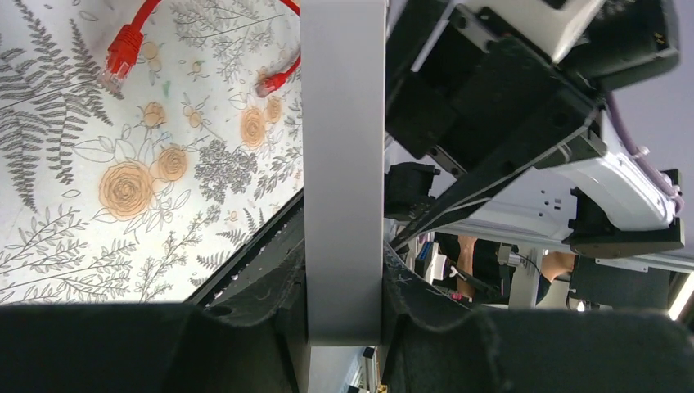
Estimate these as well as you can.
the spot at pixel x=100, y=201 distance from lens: 22.7 centimetres
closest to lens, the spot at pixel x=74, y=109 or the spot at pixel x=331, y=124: the spot at pixel x=331, y=124
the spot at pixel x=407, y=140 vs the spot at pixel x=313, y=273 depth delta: 14.0 centimetres
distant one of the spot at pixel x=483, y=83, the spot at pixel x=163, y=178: the spot at pixel x=163, y=178
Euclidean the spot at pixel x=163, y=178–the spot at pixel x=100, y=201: 5.0 centimetres
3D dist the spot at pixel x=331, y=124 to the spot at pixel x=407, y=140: 15.5 centimetres
